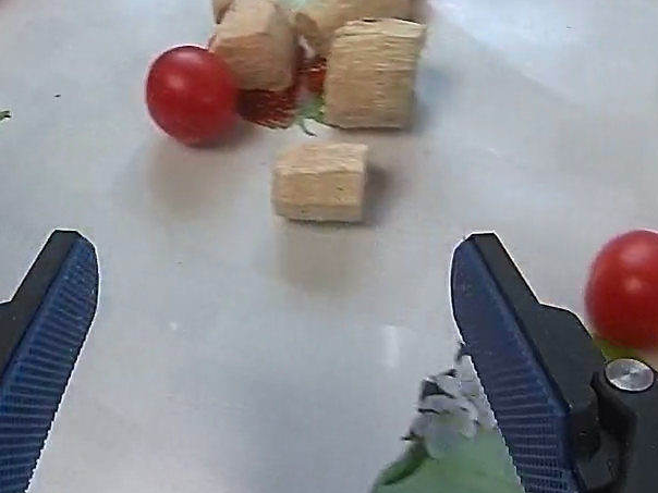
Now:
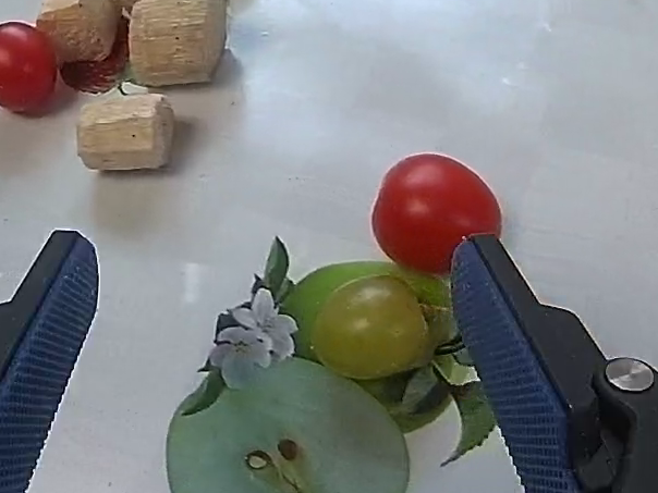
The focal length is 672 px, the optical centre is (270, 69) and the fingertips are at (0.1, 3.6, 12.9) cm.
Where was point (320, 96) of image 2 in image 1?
[515, 152]
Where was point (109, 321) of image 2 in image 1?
[303, 383]
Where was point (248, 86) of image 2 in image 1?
[442, 136]
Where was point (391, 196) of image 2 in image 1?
[608, 272]
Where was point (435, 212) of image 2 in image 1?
[649, 291]
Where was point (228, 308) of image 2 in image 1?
[431, 375]
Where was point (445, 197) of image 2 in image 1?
out of view
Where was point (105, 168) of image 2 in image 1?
[297, 217]
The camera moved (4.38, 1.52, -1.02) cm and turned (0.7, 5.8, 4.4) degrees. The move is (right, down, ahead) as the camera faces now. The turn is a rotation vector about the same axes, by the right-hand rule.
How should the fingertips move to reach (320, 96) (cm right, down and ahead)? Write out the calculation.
Same point in image 1: (515, 152)
Lens distortion: too large to triangulate
Depth ≈ 22.4 cm
Right of the camera = (x - centre x) · depth / focal length = (320 - 270) · 22.4 / 672 = 1.7 cm
Down from the camera = (y - centre y) · depth / focal length = (96 - 69) · 22.4 / 672 = 0.9 cm
From the fingertips = (right, down, depth) - fingertips = (1.7, 0.9, 22.4) - (0.1, 3.6, 12.9) = (1.6, -2.7, 9.5) cm
Would the fingertips close on that exact spot? no
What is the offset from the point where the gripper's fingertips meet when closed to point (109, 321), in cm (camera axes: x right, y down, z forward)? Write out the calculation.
Same point in image 1: (303, 383)
Lens distortion: too large to triangulate
Depth ≈ 17.7 cm
Right of the camera ≈ -4.6 cm
Down from the camera ≈ 7.2 cm
From the fingertips = (right, down, depth) - fingertips = (-4.6, 7.2, 17.7) - (0.1, 3.6, 12.9) = (-4.7, 3.6, 4.8) cm
Would the fingertips close on that exact spot? no
